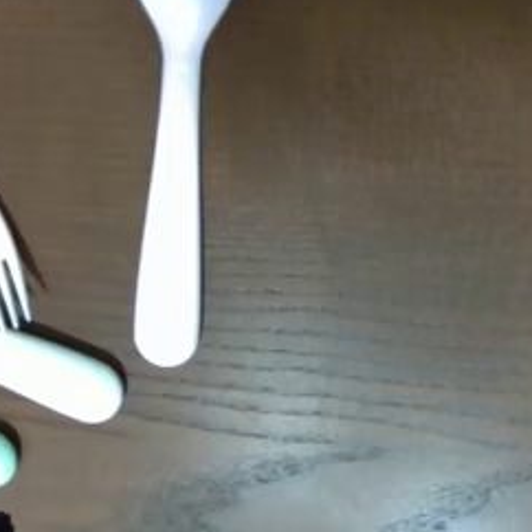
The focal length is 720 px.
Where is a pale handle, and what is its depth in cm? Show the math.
Location: (170, 256)
Edges: (164, 366), (184, 63)
Size in the image = sqrt((184 - 164)^2 + (366 - 63)^2) = 304 px
Real size ≈ 10.1 cm
Depth = focal length * real size / size in the image = 720 * 10.1 / 304 = 23.9 cm
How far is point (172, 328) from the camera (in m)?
0.244
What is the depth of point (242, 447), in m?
0.254
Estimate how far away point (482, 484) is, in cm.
25.6
